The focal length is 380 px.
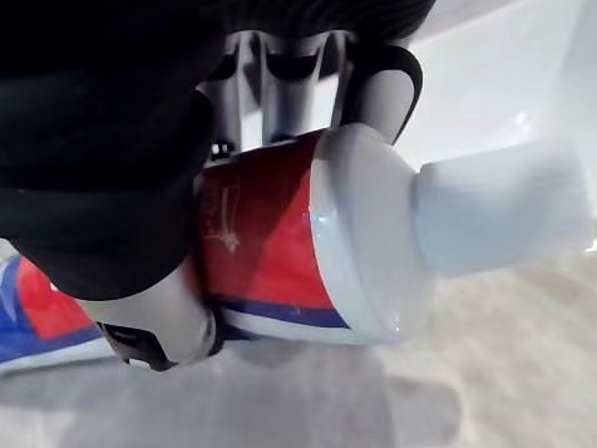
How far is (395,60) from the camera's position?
4.05 inches

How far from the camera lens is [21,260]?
0.13 meters

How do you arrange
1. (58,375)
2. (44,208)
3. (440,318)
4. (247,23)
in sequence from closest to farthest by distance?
(44,208), (247,23), (440,318), (58,375)

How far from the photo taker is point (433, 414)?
0.272 ft

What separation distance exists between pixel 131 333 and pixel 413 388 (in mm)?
65

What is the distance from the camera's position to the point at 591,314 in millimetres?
88

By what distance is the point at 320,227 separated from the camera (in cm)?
7.3

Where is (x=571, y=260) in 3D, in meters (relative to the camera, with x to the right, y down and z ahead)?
(0.072, 0.010, 0.101)

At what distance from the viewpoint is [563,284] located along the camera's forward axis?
9.8 centimetres

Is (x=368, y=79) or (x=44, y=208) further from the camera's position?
(x=368, y=79)

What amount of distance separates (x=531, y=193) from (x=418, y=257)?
0.03 m

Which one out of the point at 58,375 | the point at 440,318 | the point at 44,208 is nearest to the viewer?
the point at 44,208

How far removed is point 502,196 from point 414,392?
0.05 m

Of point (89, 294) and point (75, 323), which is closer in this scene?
point (89, 294)

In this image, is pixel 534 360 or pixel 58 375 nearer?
pixel 534 360

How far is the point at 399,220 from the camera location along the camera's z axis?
0.271 ft

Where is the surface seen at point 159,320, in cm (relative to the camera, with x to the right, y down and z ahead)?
(-2.9, 2.0, 7.9)

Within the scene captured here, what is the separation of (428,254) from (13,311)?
0.14 m

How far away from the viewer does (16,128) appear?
1.73 inches

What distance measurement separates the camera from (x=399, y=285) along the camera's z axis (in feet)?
0.27

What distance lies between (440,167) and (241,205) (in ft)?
0.15

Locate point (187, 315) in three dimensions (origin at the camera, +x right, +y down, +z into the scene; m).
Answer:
(-0.025, 0.020, 0.084)
